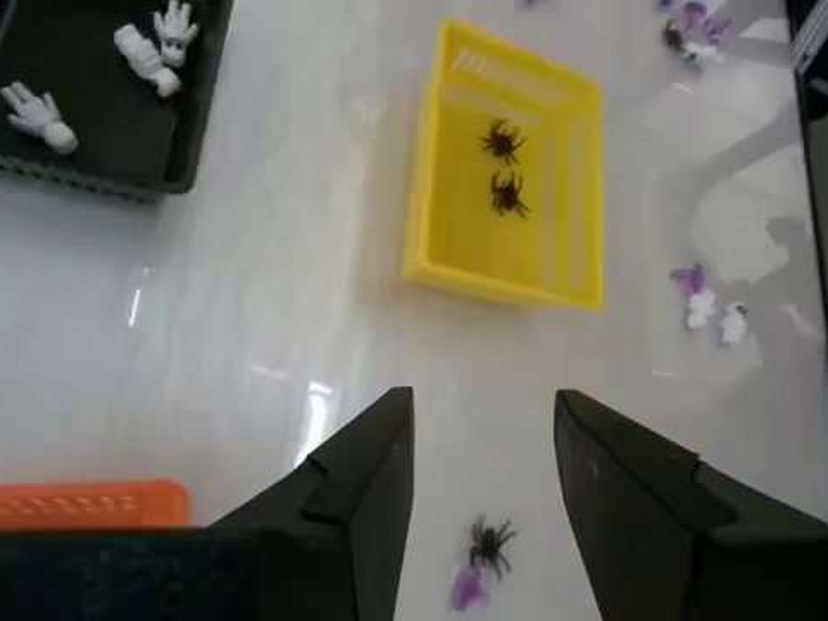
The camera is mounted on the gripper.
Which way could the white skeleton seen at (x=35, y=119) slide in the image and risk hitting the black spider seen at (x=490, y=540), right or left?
Right
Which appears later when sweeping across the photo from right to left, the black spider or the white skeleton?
The white skeleton
